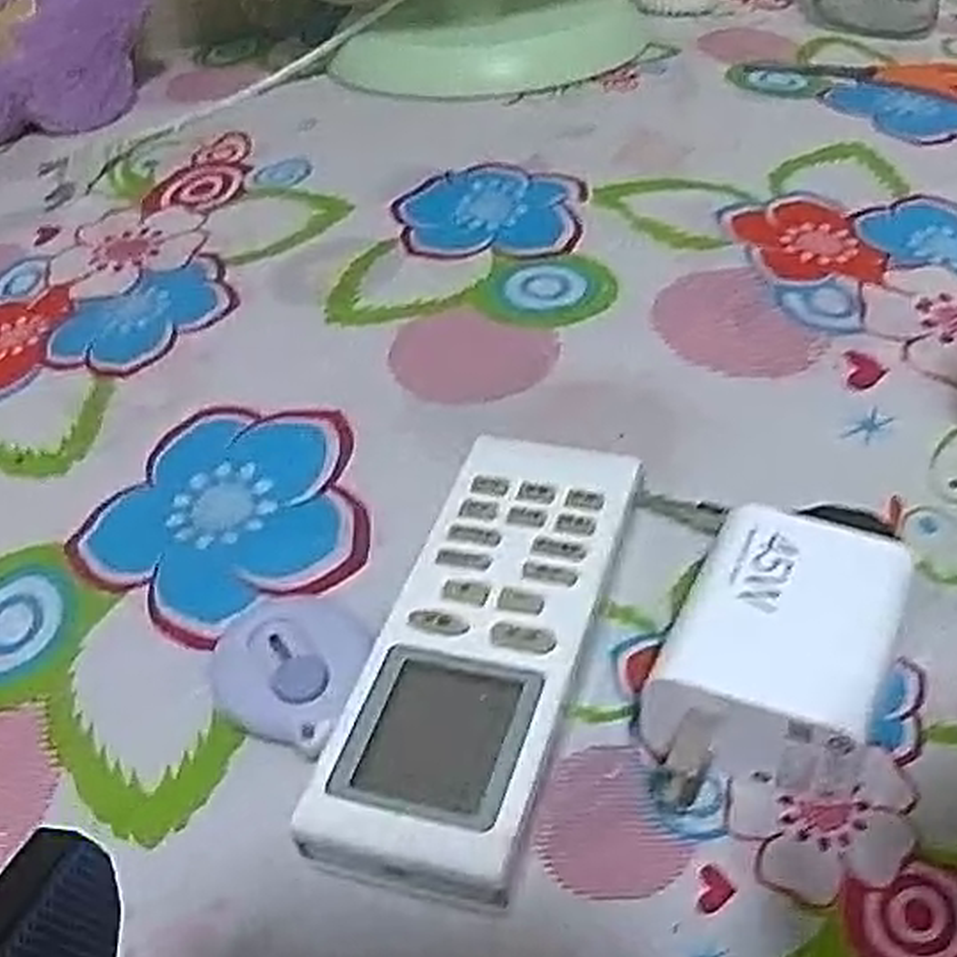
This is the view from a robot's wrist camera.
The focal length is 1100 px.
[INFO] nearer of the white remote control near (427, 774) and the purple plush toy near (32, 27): white remote control
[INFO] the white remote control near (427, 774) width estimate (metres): 0.04
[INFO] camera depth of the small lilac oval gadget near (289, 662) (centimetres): 24
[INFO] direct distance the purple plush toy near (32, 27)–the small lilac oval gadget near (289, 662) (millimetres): 422
